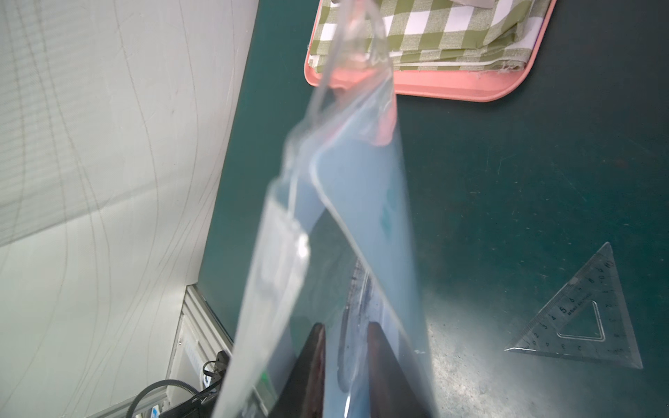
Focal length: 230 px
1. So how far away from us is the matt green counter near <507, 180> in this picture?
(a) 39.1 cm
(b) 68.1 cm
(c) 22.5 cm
(c)
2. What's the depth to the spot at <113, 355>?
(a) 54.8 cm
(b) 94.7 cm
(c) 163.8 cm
(a)
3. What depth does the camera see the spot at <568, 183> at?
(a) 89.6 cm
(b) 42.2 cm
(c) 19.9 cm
(c)
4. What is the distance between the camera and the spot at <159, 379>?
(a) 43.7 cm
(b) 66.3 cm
(b)
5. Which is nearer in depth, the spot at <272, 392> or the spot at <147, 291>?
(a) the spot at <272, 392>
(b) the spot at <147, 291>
(a)
